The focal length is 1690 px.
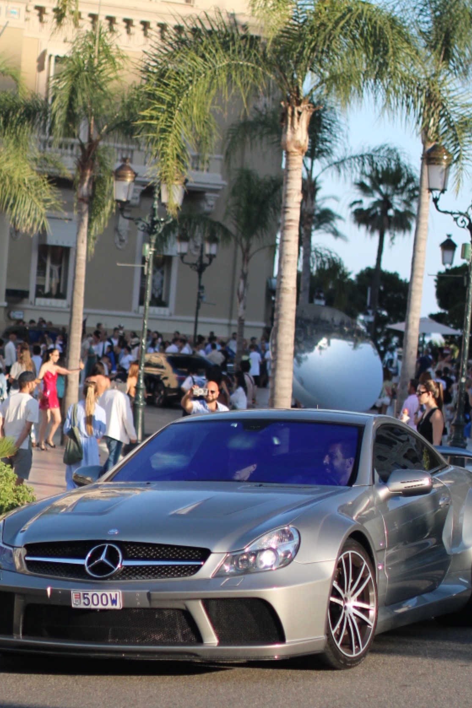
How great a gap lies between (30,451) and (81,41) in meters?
19.7

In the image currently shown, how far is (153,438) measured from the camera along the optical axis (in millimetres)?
10888

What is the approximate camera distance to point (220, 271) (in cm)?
6357

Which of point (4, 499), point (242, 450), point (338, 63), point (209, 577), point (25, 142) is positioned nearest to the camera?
point (209, 577)

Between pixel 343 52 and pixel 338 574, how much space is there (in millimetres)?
16100

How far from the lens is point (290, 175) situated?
24041 mm

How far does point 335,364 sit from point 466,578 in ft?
93.8

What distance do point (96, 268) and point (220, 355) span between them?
12.5 metres

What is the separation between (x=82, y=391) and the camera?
3615cm

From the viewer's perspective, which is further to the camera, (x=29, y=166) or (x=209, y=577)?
(x=29, y=166)

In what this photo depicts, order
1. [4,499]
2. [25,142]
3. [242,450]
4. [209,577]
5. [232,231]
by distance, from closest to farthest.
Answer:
[209,577]
[242,450]
[4,499]
[25,142]
[232,231]

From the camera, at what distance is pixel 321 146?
52.9 meters

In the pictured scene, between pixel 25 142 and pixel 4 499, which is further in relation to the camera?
pixel 25 142

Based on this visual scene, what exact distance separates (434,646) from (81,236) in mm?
27229

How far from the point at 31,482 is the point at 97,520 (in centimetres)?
1339

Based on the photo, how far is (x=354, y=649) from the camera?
932cm

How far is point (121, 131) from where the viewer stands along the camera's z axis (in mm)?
37174

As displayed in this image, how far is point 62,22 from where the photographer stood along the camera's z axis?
3672 centimetres

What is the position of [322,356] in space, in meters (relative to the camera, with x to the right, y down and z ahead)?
(2.01, 0.06, 39.57)

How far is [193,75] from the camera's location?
24.5 metres

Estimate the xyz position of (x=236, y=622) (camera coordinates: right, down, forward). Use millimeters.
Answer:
(1, 1372, 8573)

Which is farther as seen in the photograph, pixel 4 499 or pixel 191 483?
pixel 4 499

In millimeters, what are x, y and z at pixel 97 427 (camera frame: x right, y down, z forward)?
(-1542, 814, 18851)
